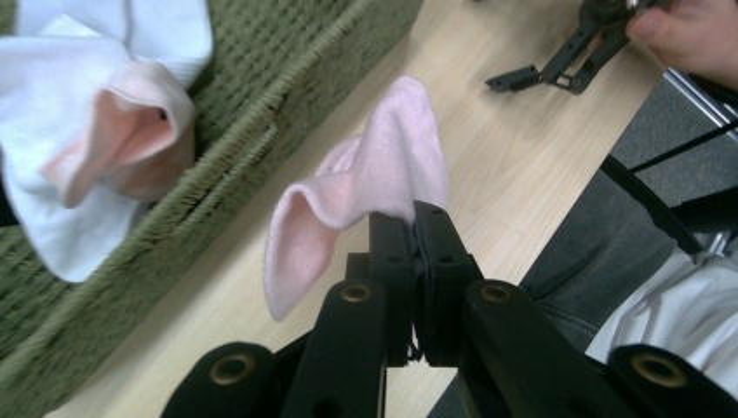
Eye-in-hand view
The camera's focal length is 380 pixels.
* **camera-nearest of pixel [293, 93] and pixel [643, 302]:** Pixel [293, 93]
* **distance camera to pixel [686, 155]:** 119.2 centimetres
* **pixel [423, 60] → pixel [686, 155] length:** 130.2 centimetres
* **distance camera to pixel [423, 60]:** 31.8 centimetres
* **sensor-to-pixel [404, 370] distance:** 29.7 centimetres
* **distance pixel [643, 302] to pixel [254, 338]:** 40.2 centimetres
* **pixel [690, 40] range from camera:** 26.5 centimetres
